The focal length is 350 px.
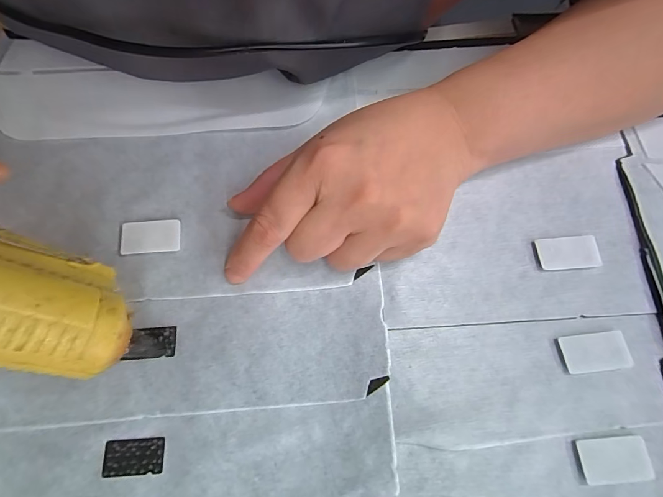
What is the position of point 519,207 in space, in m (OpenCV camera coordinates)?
(0.114, -0.025, 0.212)

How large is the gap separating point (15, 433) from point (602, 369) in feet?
0.982

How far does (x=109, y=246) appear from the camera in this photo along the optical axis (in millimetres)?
199

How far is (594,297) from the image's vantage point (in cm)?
19.2

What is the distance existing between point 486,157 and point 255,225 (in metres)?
0.131

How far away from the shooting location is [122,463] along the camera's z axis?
0.171 m

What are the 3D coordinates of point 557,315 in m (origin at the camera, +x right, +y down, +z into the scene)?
(0.123, 0.036, 0.190)

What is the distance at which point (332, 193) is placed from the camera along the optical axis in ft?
0.512

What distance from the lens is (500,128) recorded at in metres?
0.183

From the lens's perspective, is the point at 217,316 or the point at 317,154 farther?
the point at 217,316

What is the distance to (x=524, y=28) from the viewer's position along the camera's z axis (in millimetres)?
248

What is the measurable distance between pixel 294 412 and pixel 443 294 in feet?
0.336

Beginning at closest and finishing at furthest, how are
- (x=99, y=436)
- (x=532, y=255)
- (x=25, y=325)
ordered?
(x=25, y=325), (x=99, y=436), (x=532, y=255)

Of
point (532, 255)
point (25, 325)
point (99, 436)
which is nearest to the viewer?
point (25, 325)

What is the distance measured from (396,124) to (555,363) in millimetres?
149

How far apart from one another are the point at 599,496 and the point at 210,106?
29.7 centimetres

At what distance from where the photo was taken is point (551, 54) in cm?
18.1

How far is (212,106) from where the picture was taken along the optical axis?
0.731 feet

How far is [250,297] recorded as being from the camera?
19.6cm

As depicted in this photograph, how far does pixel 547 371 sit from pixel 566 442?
0.033 meters

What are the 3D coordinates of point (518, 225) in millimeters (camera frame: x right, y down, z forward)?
(111, -13, 208)

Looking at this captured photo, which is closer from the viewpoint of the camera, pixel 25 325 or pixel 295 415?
pixel 25 325

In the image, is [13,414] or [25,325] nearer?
[25,325]
